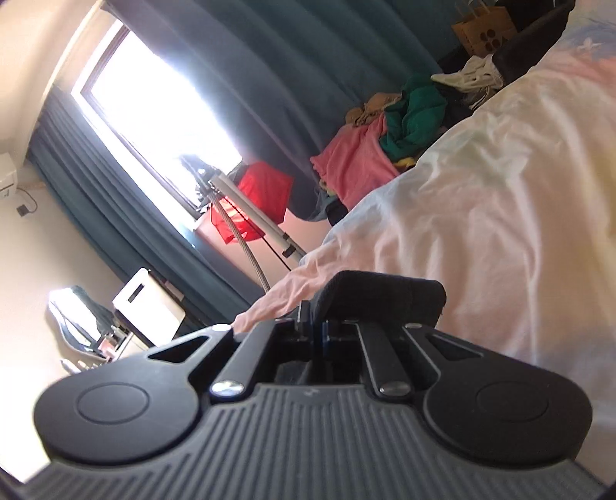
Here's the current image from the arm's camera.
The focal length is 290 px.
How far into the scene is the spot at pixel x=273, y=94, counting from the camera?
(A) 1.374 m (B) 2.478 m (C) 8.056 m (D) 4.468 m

A

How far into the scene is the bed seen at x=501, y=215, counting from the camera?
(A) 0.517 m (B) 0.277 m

B

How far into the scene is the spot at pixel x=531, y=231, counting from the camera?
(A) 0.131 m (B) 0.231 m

B

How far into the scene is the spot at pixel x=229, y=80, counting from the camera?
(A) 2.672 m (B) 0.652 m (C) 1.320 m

C

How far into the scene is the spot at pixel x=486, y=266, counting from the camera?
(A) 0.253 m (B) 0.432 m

A

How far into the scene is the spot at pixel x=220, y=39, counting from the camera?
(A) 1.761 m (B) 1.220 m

B

